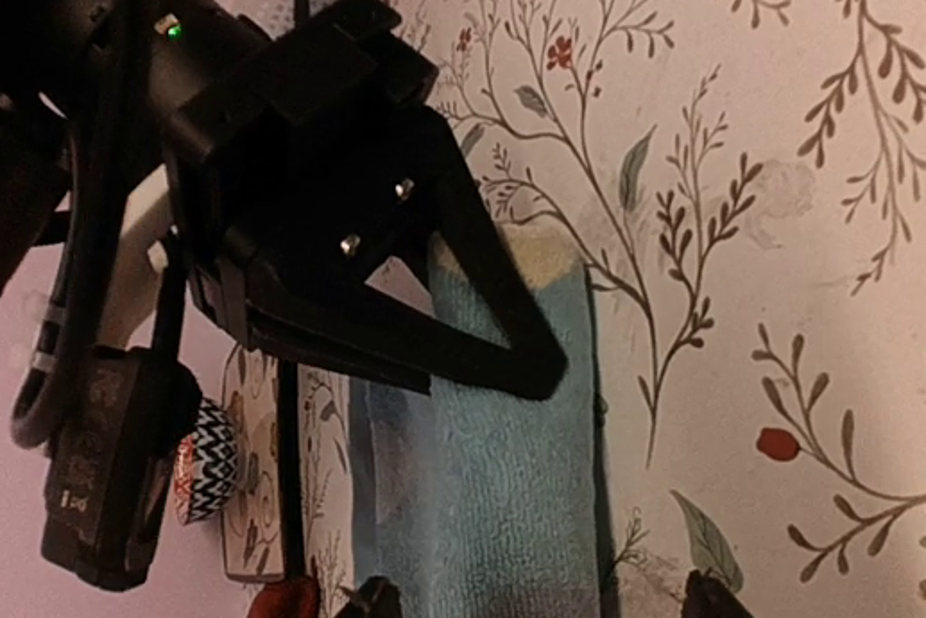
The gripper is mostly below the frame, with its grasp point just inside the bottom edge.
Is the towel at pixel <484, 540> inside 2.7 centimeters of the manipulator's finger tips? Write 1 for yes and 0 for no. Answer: 0
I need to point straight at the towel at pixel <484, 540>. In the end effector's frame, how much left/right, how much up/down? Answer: left: 1.4 centimeters, down: 2.5 centimeters
